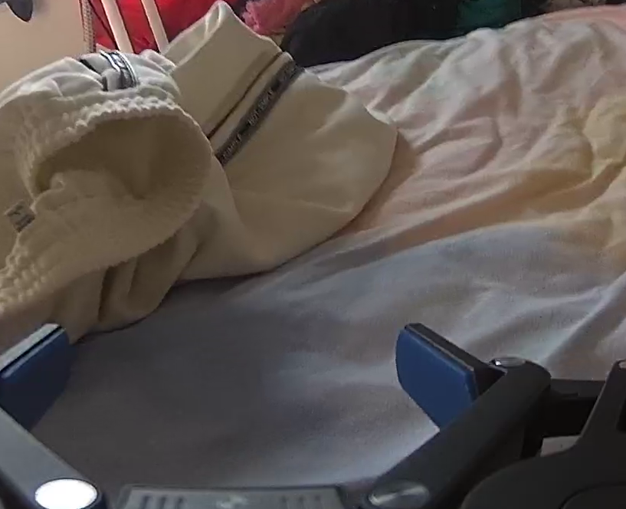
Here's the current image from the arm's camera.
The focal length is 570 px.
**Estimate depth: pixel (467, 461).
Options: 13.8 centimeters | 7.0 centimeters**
7.0 centimeters

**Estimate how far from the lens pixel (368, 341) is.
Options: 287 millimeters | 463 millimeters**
287 millimeters

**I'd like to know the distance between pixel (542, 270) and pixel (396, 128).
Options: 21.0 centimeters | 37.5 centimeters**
21.0 centimeters

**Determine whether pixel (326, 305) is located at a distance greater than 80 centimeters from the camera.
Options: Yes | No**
No

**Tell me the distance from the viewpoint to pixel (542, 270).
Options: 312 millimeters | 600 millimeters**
312 millimeters

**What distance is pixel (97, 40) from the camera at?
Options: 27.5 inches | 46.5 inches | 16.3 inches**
46.5 inches

